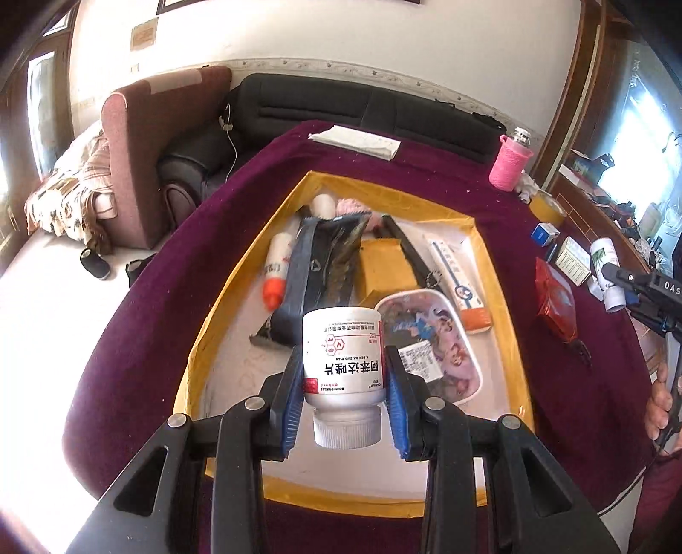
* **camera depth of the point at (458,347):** 16.7 centimeters
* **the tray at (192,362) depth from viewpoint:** 11.9 centimeters
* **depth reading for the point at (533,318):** 25.3 centimeters
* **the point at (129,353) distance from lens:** 14.3 centimeters
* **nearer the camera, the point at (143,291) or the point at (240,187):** The point at (143,291)
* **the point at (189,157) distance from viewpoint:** 93.5 centimeters
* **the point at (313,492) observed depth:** 10.7 centimeters
